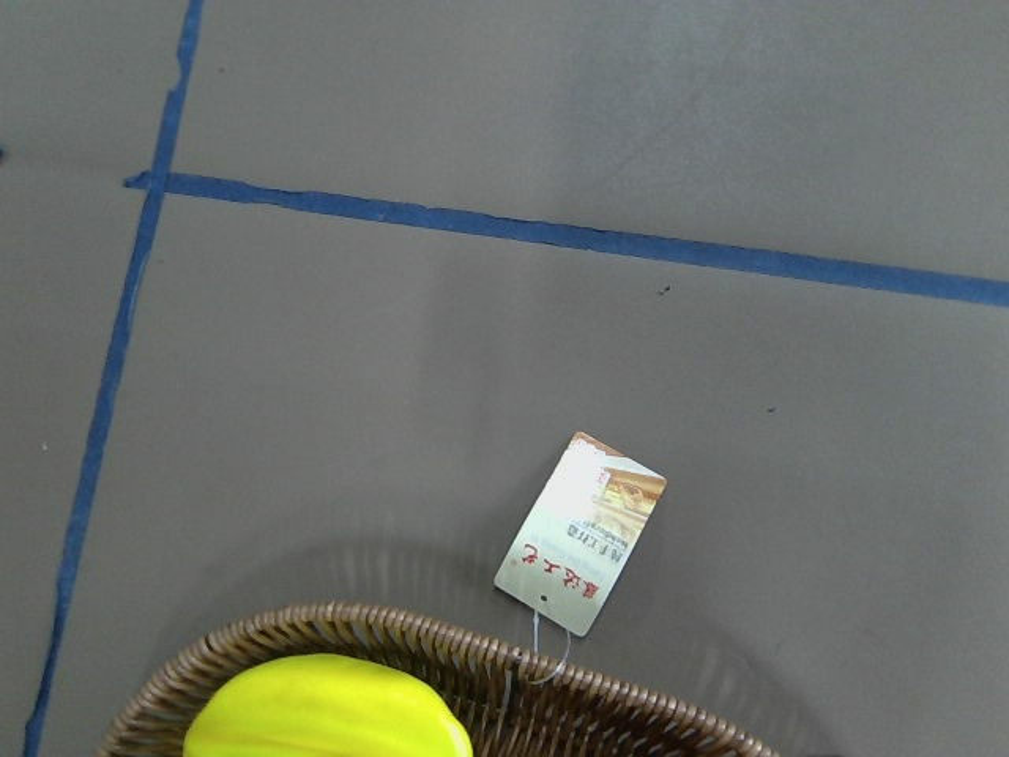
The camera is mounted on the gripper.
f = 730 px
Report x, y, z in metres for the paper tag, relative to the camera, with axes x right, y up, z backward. [0.028, -0.065, -0.291]
